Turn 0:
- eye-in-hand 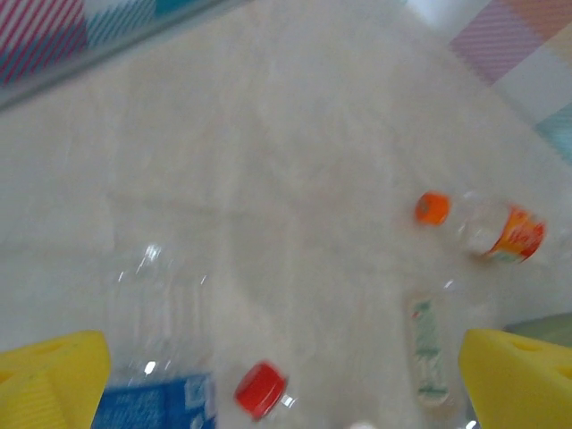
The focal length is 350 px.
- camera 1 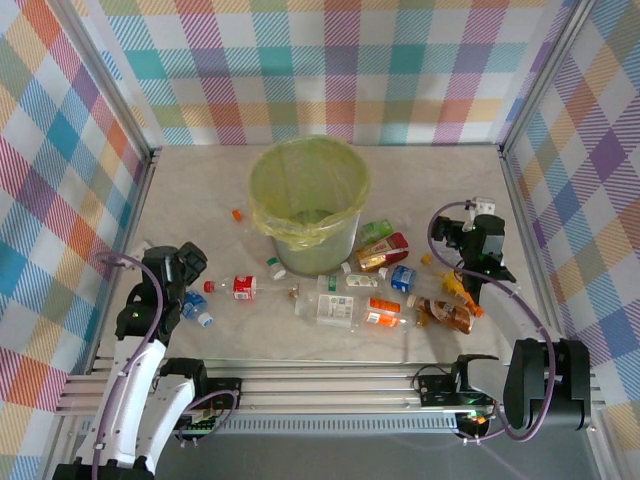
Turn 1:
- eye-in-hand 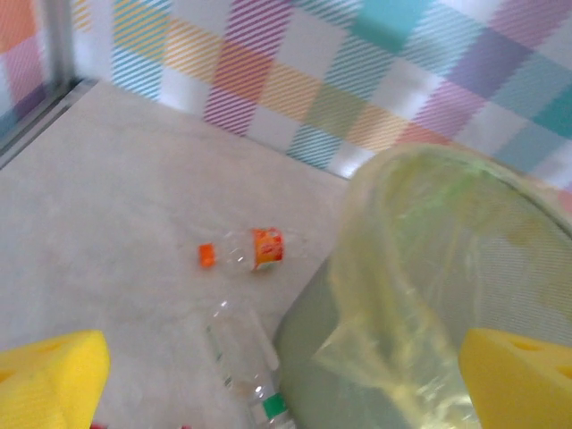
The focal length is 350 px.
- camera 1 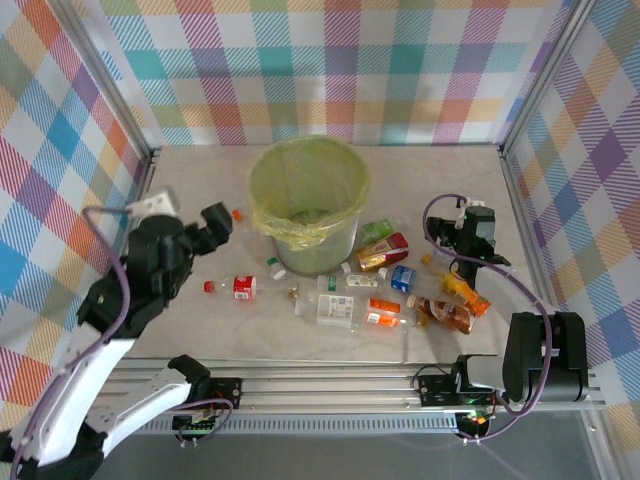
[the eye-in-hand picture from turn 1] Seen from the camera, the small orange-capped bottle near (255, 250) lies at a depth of 478 millimetres.
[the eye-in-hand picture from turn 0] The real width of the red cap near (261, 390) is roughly 29 millimetres.
